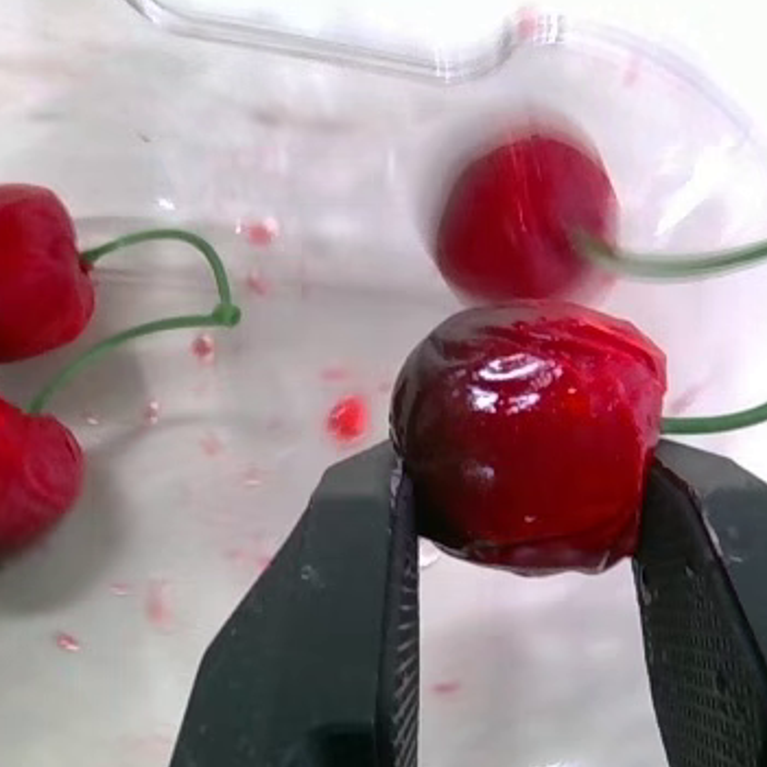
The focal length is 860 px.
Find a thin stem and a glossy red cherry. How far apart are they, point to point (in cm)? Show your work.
Thin stem: pixel (71, 370), depth ≈ 16.6 cm
Glossy red cherry: pixel (525, 403), depth ≈ 8.4 cm
Difference in the image plane ≈ 8.1 cm
Depth difference = 16.6 - 8.4 = 8.2 cm
Straight-line distance = √(difference in the image plane² + depth difference²) = √(8.1² + 8.2²) = 11.5 cm
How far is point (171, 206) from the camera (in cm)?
17.4
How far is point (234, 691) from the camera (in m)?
0.062
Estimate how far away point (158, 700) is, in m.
0.163
